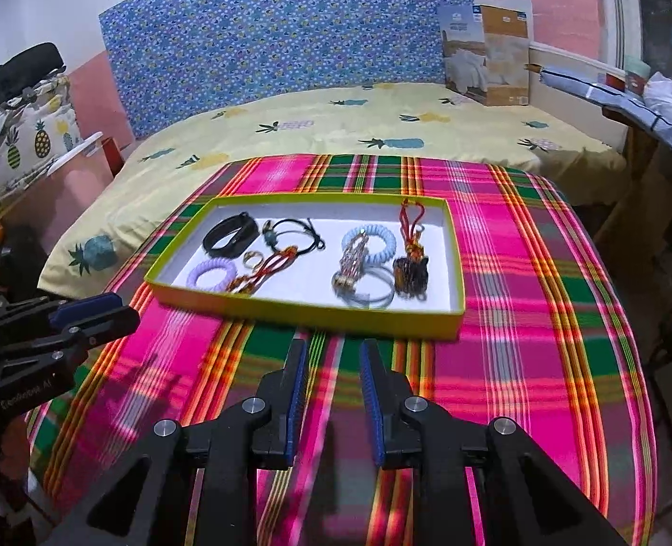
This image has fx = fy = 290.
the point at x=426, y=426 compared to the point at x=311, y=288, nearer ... point at x=426, y=426
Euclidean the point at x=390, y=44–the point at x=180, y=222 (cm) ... 143.3
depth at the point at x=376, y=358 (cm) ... 10.8
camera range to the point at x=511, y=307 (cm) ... 21.7
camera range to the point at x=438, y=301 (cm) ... 23.1
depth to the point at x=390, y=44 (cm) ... 114.8
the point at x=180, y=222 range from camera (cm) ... 36.7
